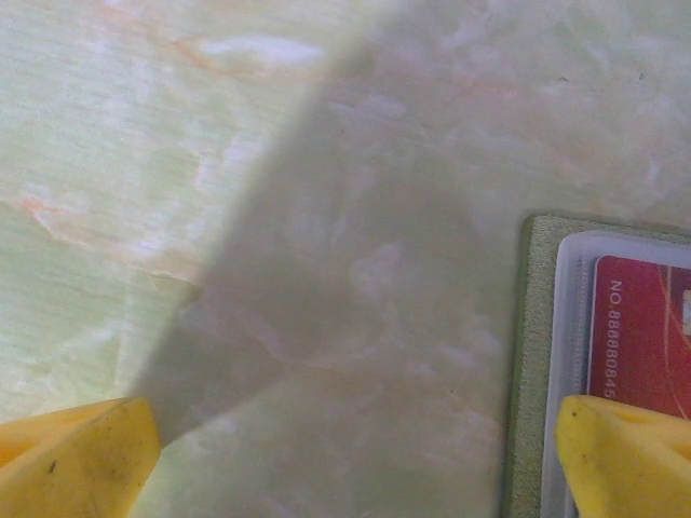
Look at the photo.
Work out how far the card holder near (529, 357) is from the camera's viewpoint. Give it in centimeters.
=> 10.7 centimeters
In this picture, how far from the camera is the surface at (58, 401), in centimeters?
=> 9.1 centimeters
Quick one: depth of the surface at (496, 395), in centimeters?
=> 10.5 centimeters
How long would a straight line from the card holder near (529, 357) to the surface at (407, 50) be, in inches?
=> 3.4 inches
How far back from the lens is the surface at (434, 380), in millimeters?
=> 103 millimeters
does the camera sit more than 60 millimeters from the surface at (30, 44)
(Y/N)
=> Y
